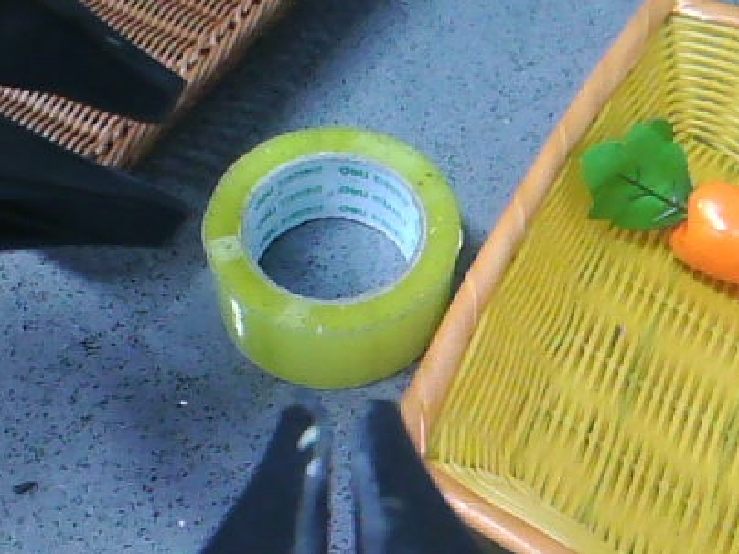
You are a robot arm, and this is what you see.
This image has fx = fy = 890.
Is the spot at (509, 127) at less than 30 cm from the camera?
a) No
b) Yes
a)
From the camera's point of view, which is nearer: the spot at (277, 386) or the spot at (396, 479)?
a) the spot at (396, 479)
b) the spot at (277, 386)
a)
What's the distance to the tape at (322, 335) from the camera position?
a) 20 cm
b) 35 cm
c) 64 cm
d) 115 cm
b)
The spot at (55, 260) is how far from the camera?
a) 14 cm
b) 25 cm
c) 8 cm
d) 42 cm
d)
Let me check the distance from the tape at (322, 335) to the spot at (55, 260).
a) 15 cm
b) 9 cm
a)
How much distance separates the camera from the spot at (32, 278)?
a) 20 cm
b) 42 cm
b)
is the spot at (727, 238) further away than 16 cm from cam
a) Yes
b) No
a)
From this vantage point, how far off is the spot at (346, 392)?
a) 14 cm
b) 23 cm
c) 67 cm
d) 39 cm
d)
